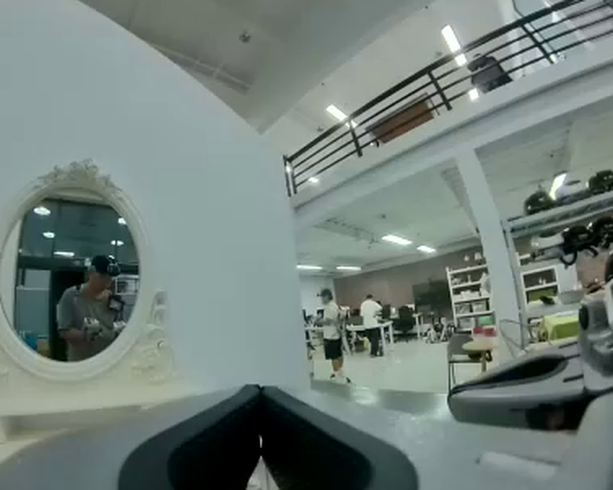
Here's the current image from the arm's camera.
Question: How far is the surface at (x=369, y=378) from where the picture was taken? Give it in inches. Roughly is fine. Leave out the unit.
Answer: 146

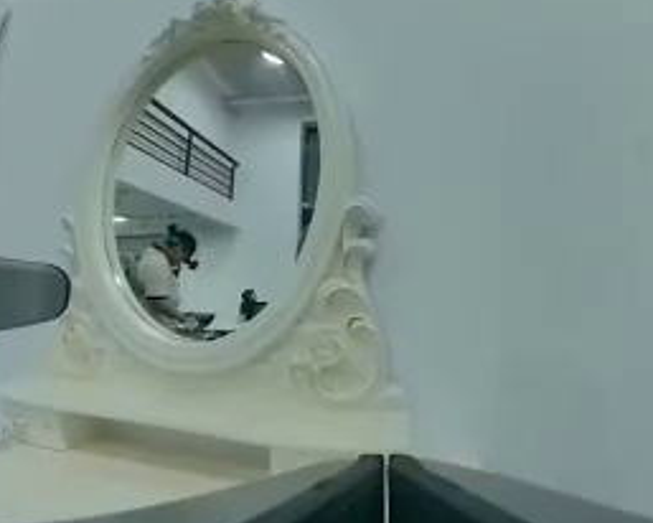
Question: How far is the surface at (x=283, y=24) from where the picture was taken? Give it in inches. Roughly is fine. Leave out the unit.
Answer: 25

